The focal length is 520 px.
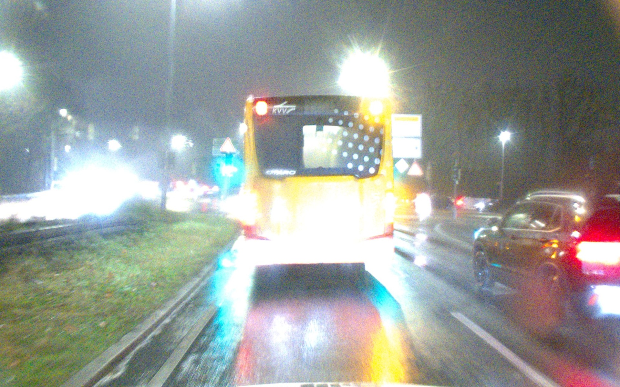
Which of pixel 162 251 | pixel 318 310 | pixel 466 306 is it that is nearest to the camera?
pixel 466 306

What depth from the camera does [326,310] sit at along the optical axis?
8.05 metres

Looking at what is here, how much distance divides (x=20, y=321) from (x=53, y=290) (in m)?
1.36

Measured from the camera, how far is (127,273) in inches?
321

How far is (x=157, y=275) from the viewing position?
8.62 m

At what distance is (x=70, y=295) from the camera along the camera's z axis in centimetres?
663

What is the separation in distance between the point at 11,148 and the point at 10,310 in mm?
41549

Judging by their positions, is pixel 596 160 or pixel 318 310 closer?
pixel 318 310

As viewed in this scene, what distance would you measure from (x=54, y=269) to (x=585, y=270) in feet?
23.0

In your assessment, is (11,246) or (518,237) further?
(11,246)

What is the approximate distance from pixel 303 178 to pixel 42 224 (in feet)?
13.4

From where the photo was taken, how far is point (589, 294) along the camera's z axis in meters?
5.45

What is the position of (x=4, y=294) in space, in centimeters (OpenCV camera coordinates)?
(-351, 113, 588)

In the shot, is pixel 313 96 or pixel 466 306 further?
pixel 313 96

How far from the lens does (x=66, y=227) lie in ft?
29.2

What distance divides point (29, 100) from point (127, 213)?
105ft

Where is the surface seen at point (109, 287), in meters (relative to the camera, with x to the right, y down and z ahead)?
(-2.85, 1.29, 7.24)

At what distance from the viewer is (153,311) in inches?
248

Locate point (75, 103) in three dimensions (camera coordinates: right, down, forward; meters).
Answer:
(-23.65, -8.19, 51.43)

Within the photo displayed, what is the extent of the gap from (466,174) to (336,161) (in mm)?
24925

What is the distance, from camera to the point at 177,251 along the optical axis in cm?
1139

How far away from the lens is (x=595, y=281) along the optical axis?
5361 millimetres

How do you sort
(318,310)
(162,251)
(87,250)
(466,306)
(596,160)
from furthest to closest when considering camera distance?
(596,160)
(162,251)
(87,250)
(318,310)
(466,306)
